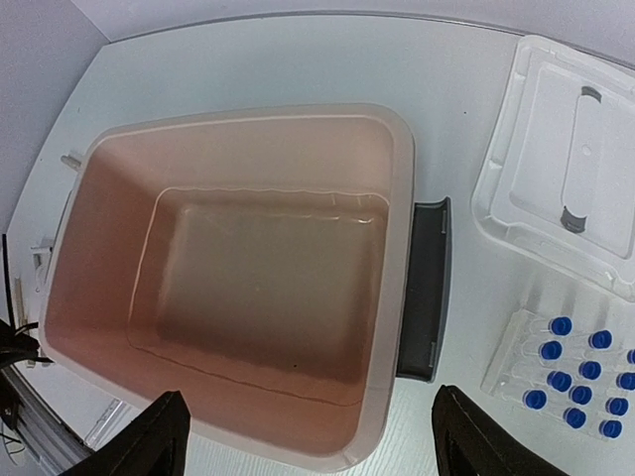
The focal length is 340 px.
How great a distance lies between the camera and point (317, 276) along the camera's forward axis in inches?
12.85

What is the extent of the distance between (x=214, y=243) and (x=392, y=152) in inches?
9.31

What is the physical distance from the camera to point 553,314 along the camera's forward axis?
0.253 meters

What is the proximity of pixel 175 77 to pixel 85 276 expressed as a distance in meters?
0.371

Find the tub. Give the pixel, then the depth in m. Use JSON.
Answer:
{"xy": [402, 228], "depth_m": 0.172}

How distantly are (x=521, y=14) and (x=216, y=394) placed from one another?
1.870 feet

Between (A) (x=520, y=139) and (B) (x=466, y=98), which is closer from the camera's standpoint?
(A) (x=520, y=139)

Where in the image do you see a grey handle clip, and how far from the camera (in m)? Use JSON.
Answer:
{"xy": [426, 288], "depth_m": 0.174}

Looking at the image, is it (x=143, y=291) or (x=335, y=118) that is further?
(x=143, y=291)

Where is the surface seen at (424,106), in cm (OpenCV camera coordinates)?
(12.8, -14.8, 35.0)

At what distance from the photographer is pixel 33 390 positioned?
395 millimetres

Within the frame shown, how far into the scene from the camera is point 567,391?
0.557ft

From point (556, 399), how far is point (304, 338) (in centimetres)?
22.3

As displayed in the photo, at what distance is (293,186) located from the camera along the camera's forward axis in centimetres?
31.6

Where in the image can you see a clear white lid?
(561, 160)

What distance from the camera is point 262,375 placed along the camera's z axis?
307 mm

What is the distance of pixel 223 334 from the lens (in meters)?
0.335

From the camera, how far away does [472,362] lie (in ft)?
0.866

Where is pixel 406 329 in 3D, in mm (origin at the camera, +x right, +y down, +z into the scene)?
(50, 48, 170)

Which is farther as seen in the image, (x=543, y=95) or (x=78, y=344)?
(x=543, y=95)
